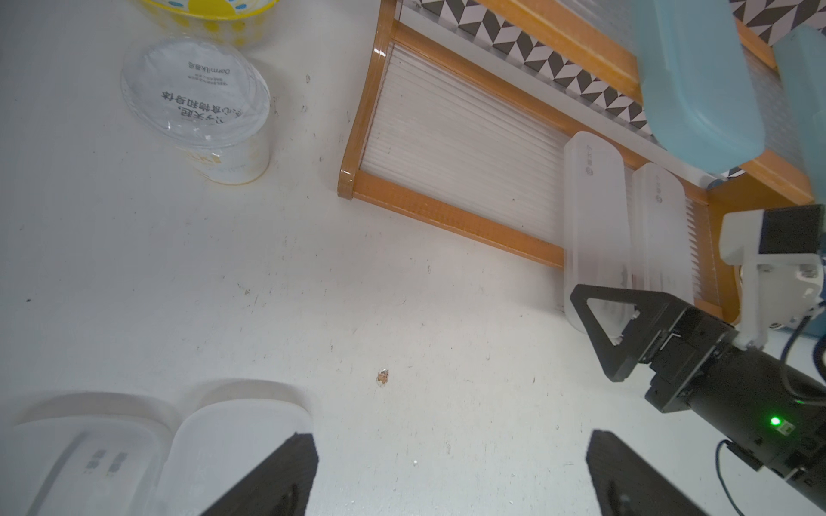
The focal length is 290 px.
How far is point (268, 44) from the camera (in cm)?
25.9
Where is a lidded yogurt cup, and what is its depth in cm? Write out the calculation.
Location: (201, 112)
Edges: (171, 139), (244, 59)
Size in pixels = sqrt((244 - 171)^2 + (139 - 59)^2) = 108 px
True size: about 6.5 cm
Distance from the camera = focal length * true size / size in pixels = 290 * 6.5 / 108 = 17.5 cm
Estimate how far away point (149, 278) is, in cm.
19.5
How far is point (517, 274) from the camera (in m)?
0.308
